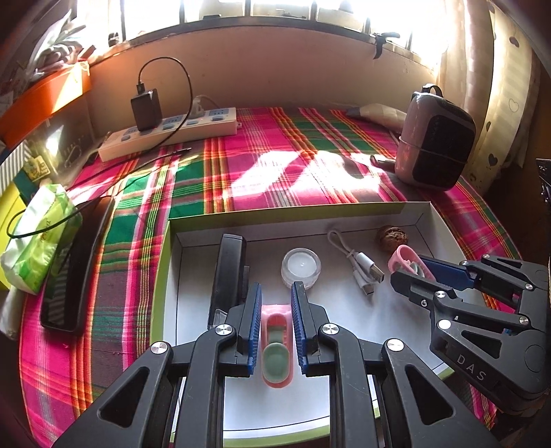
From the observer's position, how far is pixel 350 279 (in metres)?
0.157

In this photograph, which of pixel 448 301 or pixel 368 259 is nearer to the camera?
pixel 448 301

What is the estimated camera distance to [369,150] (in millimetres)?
304

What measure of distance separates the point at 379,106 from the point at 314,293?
0.438 metres

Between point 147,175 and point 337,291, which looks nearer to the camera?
point 337,291

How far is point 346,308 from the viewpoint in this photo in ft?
0.466

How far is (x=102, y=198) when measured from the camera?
0.189 metres

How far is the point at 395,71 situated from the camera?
0.359m

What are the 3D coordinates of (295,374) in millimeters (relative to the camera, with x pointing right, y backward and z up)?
(13, -112, -88)

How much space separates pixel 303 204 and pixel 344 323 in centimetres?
12.0

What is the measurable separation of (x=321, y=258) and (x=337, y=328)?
0.306ft

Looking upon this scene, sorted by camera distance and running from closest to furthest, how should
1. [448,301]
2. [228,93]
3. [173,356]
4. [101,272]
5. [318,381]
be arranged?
[173,356], [448,301], [318,381], [101,272], [228,93]

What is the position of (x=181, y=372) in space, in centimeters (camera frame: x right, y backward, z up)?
(-3.5, -6.1, -5.1)

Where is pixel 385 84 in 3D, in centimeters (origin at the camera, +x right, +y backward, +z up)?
(28.2, -38.9, 38.4)

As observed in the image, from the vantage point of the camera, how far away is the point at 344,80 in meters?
0.385

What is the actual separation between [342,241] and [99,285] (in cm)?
21.9

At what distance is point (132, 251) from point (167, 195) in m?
0.076

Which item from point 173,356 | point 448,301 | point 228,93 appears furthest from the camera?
point 228,93

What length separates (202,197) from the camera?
8.18 inches

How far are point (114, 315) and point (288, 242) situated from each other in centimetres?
16.0

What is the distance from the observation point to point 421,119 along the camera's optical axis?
0.176 metres

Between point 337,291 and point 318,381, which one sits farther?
point 337,291

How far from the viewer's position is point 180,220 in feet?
0.477
